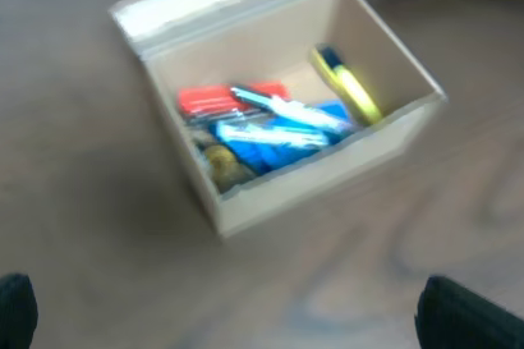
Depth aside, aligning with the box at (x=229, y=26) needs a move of 0.2 in to the right and 0.5 in up.
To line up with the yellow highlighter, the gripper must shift right.
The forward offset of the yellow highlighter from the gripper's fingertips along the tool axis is 13.3 in.
